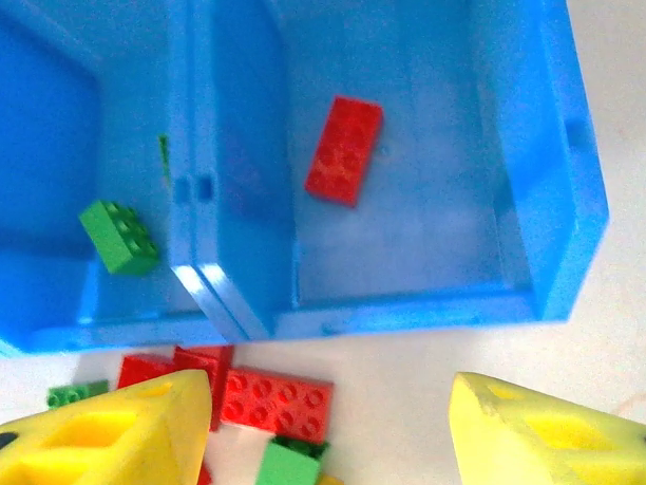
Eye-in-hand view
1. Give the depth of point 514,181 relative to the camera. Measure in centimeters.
20.8
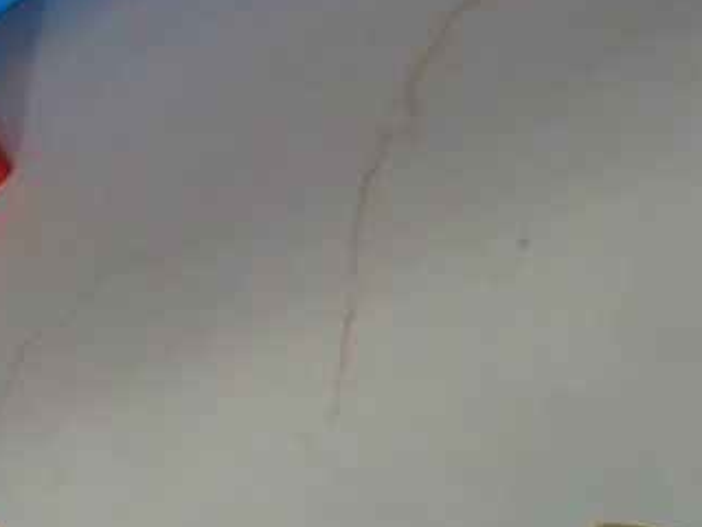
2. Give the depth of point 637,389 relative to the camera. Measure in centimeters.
19.8
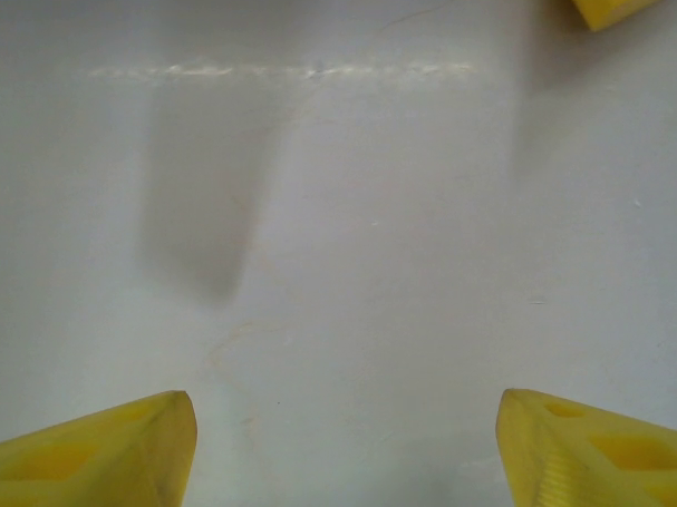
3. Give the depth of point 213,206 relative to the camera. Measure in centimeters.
11.0
